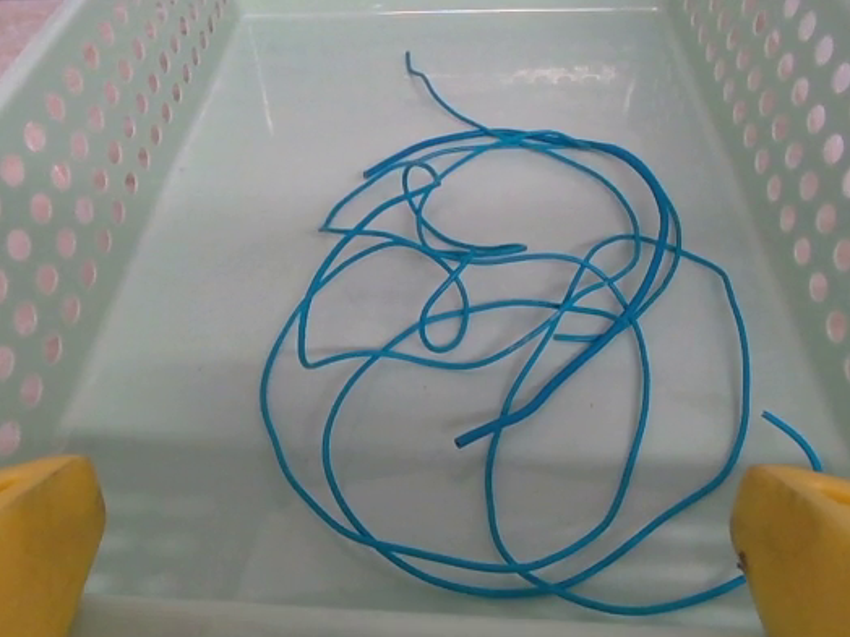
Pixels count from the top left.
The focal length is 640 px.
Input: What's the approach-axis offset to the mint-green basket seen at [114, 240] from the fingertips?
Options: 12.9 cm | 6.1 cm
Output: 12.9 cm
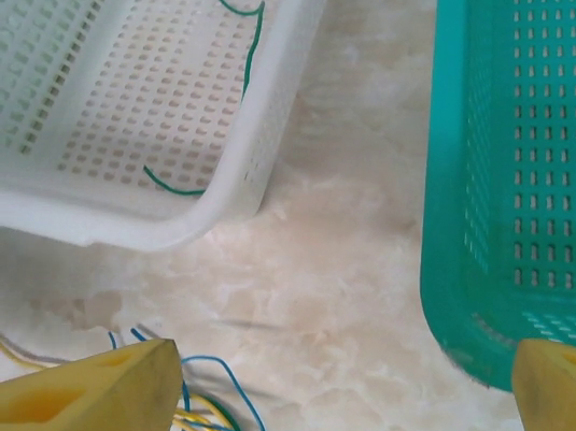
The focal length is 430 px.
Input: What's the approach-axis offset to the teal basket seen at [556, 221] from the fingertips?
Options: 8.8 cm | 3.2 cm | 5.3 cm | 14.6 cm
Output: 14.6 cm
